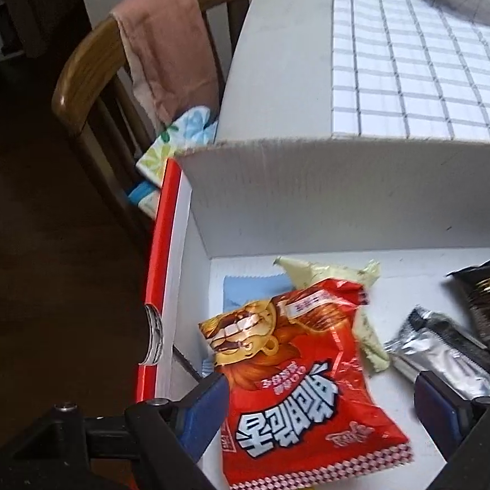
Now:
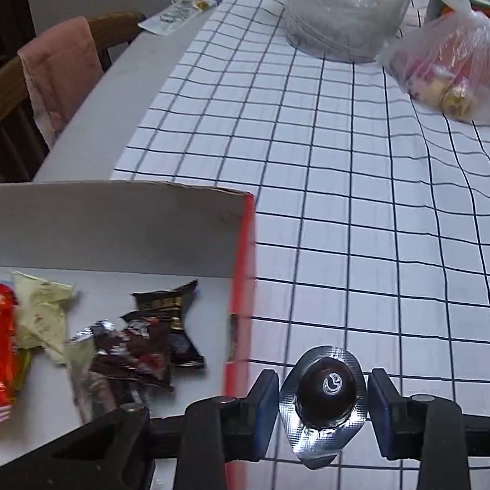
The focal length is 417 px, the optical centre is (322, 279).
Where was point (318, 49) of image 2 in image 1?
[463, 11]
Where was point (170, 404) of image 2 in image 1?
out of view
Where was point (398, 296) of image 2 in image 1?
out of view
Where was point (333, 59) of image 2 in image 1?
[479, 22]
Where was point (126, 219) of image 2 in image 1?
[461, 187]
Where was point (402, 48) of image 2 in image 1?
out of view
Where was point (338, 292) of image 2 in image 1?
out of view
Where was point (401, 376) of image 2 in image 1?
out of view
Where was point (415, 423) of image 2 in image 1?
on the gripper
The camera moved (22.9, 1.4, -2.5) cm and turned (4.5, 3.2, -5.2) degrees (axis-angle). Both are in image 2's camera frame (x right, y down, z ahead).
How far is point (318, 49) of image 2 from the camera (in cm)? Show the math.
Match in image 1: (463, 11)
Lens distortion: too large to triangulate
Depth ~ 58.5 cm
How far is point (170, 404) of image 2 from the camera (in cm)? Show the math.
Match in image 1: out of view, so can't triangulate
Depth ~ 29.0 cm
